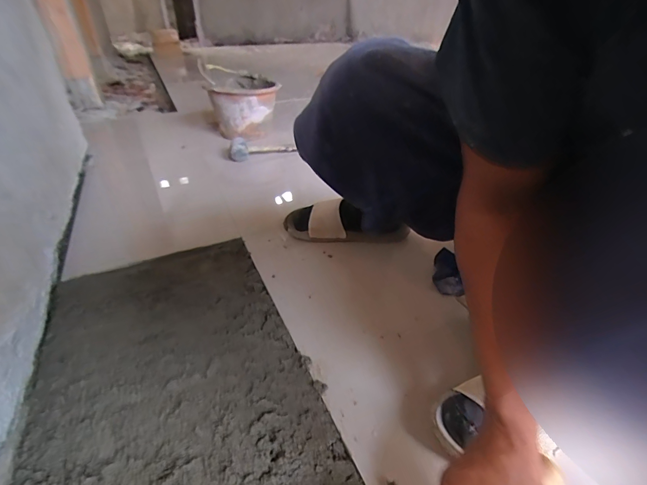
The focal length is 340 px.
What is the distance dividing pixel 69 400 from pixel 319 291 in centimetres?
39.3

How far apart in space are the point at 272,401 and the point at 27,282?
410 mm

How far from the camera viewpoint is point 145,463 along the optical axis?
39.3cm

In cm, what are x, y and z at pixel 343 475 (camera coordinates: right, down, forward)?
(2.3, 26.6, 38.8)

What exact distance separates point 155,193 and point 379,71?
1346 millimetres

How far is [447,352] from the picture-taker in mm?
518

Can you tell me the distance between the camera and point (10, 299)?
0.454 meters

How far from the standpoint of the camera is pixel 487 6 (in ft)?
0.671

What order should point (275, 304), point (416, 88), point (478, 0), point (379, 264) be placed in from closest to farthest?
point (478, 0)
point (416, 88)
point (275, 304)
point (379, 264)

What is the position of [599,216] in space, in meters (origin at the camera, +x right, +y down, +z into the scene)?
(0.201, -0.019, 0.248)

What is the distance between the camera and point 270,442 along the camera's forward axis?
409 mm

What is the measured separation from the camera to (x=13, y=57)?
68.9 cm

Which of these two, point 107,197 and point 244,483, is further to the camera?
point 107,197

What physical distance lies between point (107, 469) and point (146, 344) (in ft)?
0.580

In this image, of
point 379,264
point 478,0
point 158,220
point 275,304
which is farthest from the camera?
point 158,220

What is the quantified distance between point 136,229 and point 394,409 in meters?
1.326

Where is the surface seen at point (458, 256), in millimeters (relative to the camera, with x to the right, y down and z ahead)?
(131, 13, 330)

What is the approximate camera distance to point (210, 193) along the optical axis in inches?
60.52

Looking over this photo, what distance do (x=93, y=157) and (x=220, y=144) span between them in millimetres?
432

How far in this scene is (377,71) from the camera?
35.0 cm

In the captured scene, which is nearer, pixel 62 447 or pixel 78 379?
pixel 62 447

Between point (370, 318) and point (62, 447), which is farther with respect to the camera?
point (370, 318)

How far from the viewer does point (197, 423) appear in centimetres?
42.9
